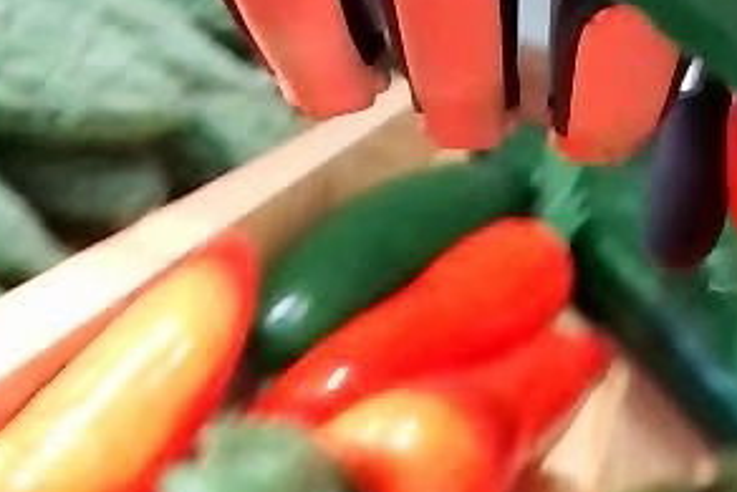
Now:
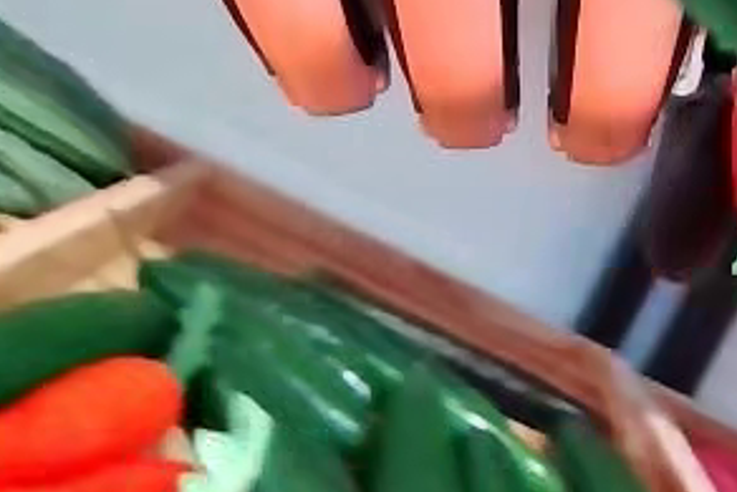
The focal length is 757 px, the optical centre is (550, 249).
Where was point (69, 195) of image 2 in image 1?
hidden
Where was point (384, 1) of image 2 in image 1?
on the gripper
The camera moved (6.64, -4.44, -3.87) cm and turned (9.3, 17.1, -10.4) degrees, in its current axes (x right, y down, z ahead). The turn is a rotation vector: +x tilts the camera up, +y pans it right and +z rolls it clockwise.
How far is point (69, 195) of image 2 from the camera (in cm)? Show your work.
Same point in image 1: hidden, so can't triangulate
Estimated depth ≈ 32.8 cm
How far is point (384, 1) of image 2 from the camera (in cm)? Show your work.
Same point in image 1: it moves with the camera, so can't triangulate
Estimated depth ≈ 8.5 cm
